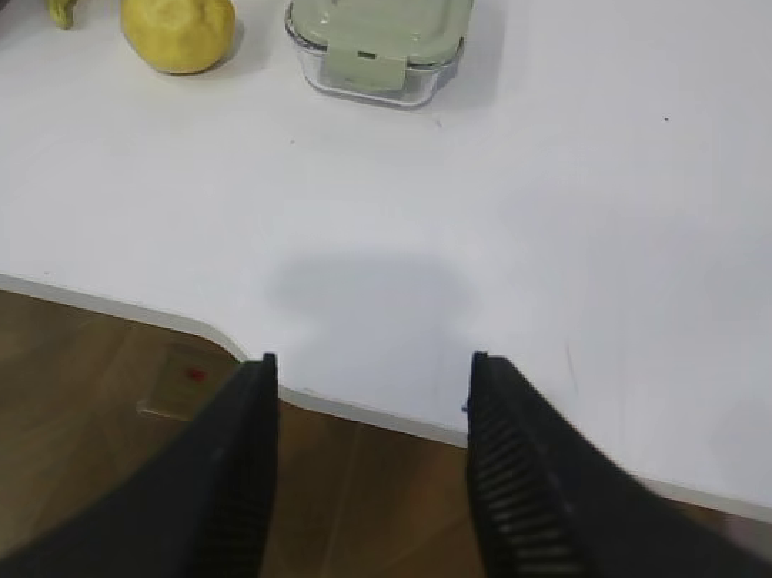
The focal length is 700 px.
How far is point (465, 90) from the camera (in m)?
0.464
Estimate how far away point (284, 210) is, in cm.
39.2
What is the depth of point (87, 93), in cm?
43.1
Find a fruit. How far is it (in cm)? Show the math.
Location: (177, 12)
Edge pixels: (122, 7), (233, 7)
Size in pixels = 233 - 122 = 111 px
Real size ≈ 6.3 cm
Distance = focal length × real size / size in pixels = 700 × 6.3 / 111 = 39.7 cm
